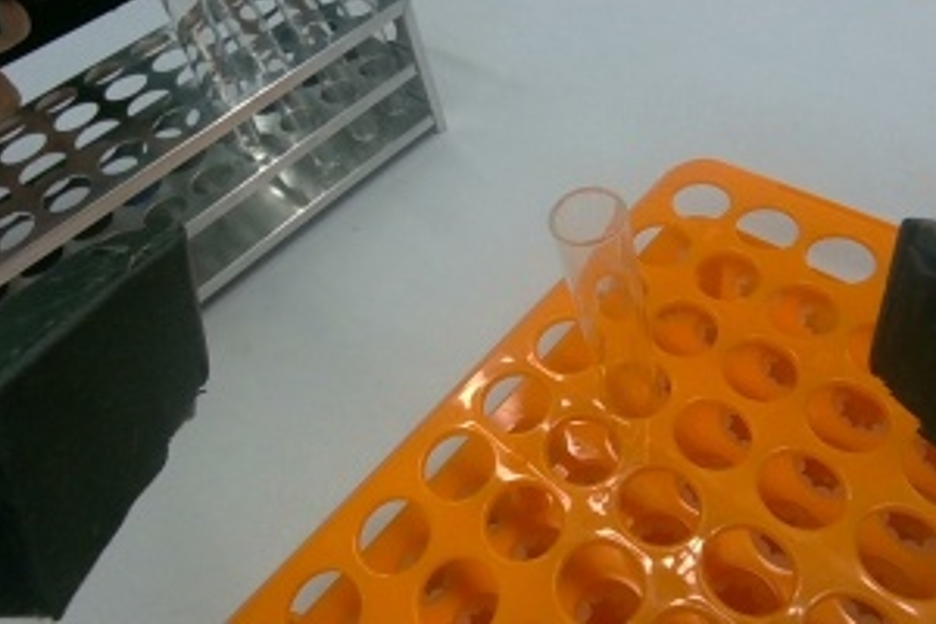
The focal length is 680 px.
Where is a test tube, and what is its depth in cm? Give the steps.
Location: (588, 216)
Edges: (574, 311), (641, 295)
Size in pixels = √((641 − 574)² + (311 − 295)²) = 69 px
True size ≈ 1.4 cm
Depth = focal length × true size / size in pixels = 680 × 1.4 / 69 = 13.8 cm
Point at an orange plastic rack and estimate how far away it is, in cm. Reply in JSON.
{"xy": [759, 507], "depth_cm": 15.1}
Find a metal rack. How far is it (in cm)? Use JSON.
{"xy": [110, 160], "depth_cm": 25.5}
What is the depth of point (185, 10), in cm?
26.0
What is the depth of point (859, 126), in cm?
29.0
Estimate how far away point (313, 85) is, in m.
0.296
